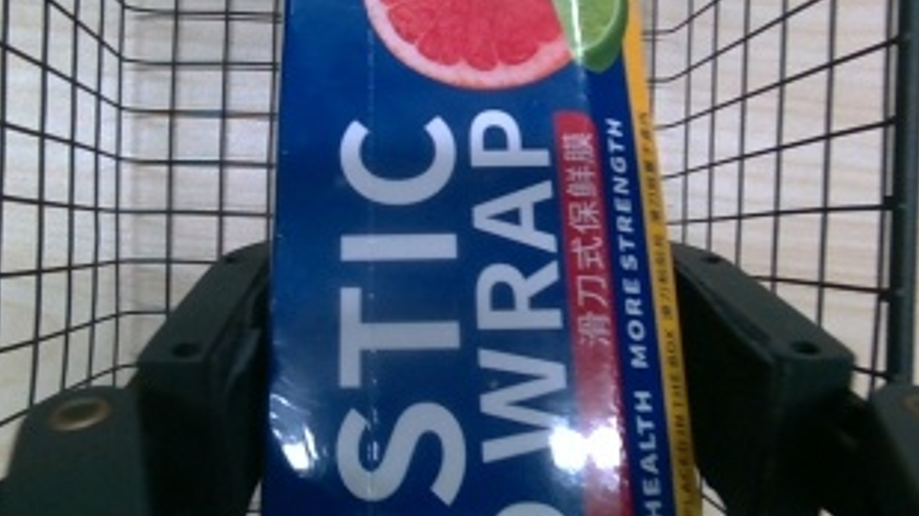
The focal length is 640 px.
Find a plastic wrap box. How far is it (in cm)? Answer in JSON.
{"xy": [458, 292], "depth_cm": 6.7}
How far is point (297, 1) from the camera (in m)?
0.07
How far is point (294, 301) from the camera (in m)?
0.07
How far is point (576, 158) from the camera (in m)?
0.07
